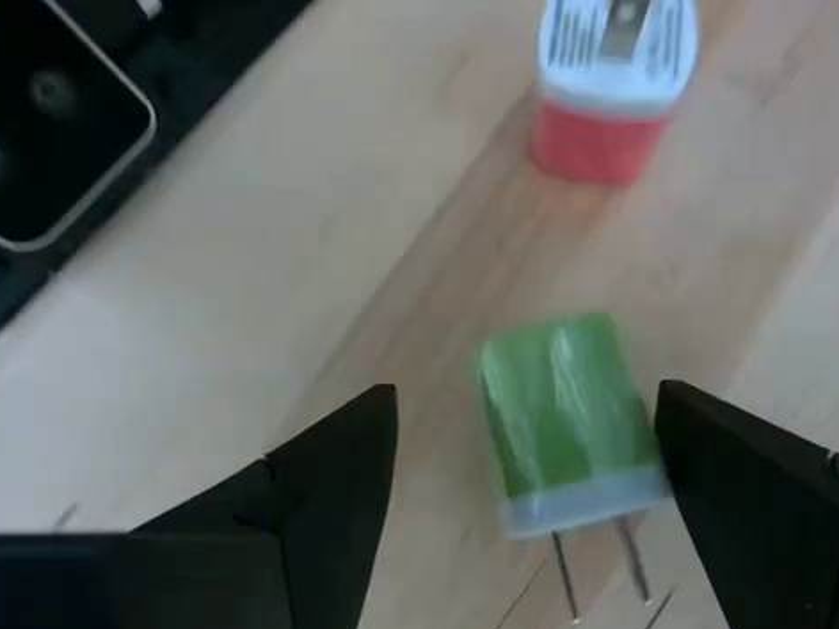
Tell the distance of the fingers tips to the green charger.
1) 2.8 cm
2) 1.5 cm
2)
